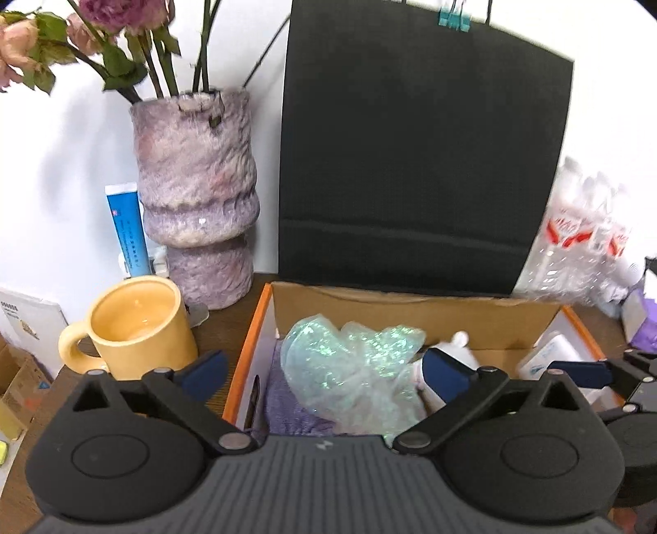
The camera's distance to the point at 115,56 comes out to 167 millimeters.
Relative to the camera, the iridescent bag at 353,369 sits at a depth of 208 millimeters.
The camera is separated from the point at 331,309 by 282 millimeters.
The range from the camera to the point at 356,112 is 210 millimeters.
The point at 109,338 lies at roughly 231 millimeters from the camera.
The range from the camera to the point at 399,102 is 204 millimeters.
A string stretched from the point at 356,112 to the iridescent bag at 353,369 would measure 190 millimeters.
